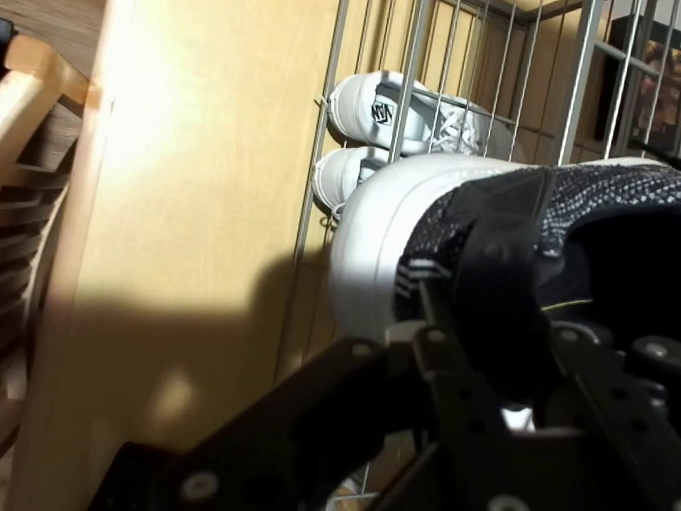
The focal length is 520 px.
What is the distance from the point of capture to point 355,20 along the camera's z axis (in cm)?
66.1

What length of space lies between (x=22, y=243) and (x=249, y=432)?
615 millimetres

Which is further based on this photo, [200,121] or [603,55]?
[603,55]

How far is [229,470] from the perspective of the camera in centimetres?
8.6

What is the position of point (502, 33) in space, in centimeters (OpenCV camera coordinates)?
(24.0, -32.9, 75.8)

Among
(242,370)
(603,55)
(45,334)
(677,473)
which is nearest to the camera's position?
(677,473)

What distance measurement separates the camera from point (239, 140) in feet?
2.061

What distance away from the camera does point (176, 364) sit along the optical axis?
0.637 meters

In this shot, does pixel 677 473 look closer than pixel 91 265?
Yes

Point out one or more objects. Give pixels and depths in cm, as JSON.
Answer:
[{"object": "shoe", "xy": [612, 187], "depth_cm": 15.2}]

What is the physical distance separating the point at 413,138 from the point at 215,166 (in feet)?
0.767

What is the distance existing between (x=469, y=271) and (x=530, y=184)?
3.7 centimetres

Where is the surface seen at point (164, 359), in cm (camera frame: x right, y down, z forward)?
(-20.7, 12.3, 63.1)

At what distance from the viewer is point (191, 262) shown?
24.66 inches

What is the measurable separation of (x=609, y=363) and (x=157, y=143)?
56.7cm

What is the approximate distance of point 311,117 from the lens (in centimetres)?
65.9

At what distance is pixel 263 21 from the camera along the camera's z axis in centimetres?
61.7

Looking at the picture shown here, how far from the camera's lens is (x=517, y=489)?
0.071m
